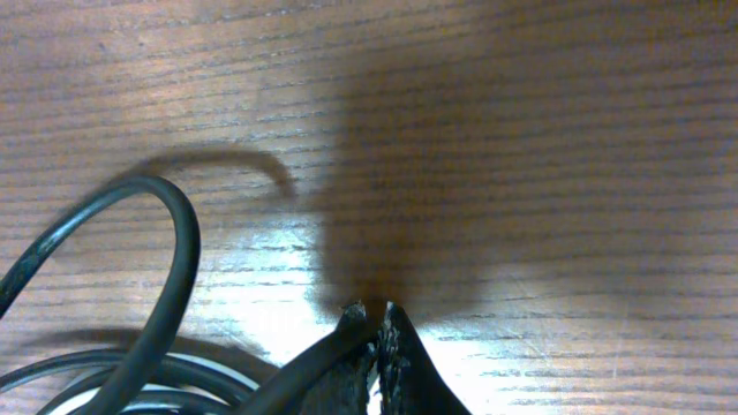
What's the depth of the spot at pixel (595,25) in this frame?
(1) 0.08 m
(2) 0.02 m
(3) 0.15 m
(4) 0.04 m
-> 1
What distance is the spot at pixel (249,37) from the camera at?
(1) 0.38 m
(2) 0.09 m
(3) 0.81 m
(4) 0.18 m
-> 2
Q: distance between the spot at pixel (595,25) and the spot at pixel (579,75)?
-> 0.01 m.
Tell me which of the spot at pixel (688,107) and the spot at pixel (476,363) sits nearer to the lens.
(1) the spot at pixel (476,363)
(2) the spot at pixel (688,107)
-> 2
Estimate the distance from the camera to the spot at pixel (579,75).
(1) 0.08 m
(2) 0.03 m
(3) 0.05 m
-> 1
